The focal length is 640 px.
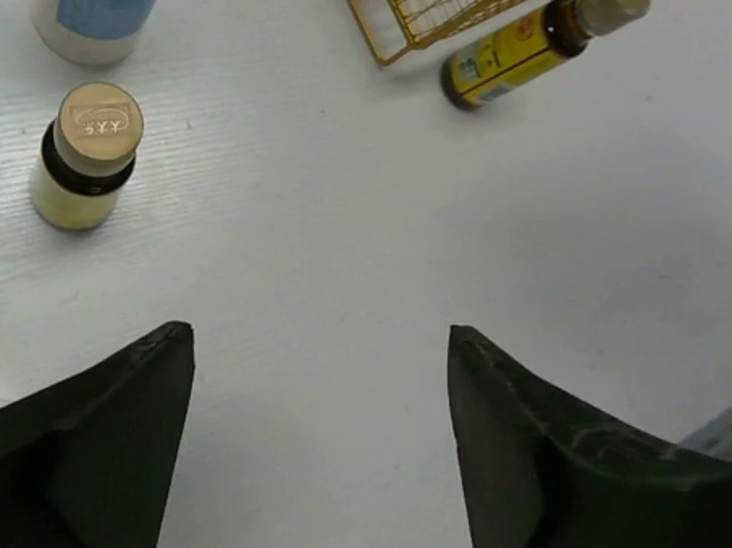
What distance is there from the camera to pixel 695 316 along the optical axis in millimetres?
588

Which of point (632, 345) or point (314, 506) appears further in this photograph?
point (632, 345)

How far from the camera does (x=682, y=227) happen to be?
0.59m

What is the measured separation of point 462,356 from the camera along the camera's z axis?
0.422 ft

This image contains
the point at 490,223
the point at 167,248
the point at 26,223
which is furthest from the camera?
the point at 490,223

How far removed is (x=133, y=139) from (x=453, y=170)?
11.47 inches

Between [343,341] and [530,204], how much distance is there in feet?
0.64

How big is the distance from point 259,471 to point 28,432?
32.1 centimetres

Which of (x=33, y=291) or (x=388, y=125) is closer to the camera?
(x=33, y=291)

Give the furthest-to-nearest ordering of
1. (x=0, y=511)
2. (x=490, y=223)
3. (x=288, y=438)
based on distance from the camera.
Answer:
(x=490, y=223), (x=288, y=438), (x=0, y=511)

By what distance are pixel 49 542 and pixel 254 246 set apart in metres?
0.32

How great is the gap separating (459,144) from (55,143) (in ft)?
1.02

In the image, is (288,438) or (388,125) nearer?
(288,438)

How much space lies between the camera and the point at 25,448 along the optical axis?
7.4 centimetres

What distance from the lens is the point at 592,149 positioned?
1.759 feet

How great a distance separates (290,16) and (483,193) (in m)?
0.19

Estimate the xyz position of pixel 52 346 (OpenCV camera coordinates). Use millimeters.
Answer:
(-168, 39, 333)

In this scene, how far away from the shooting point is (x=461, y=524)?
1.489ft

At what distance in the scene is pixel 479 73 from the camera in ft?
1.41

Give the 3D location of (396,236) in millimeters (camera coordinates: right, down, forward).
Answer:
(21, -26, 440)

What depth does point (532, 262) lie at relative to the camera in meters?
0.50

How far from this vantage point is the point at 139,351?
0.392ft

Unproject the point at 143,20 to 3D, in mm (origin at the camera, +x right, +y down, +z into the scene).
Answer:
(-114, -130, 317)
